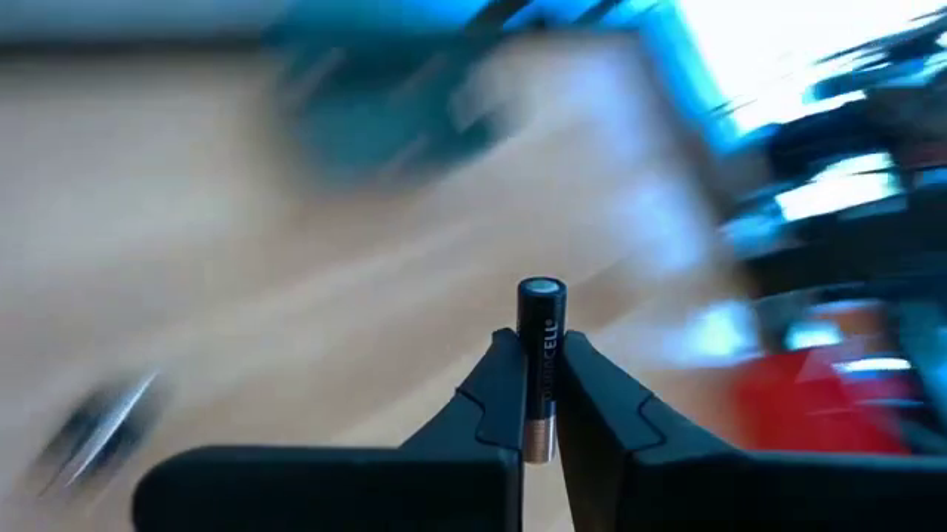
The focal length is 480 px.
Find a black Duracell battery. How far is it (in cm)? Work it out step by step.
Position in the image: (540, 297)
Edges: (542, 278), (542, 463)
Size in pixels = 463 − 278 = 185 px
Real size ≈ 3.9 cm
Distance from the camera = focal length × real size ÷ size in pixels = 480 × 3.9 ÷ 185 = 10.1 cm
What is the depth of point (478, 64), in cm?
39.6
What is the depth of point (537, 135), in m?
0.430
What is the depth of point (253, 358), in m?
0.259
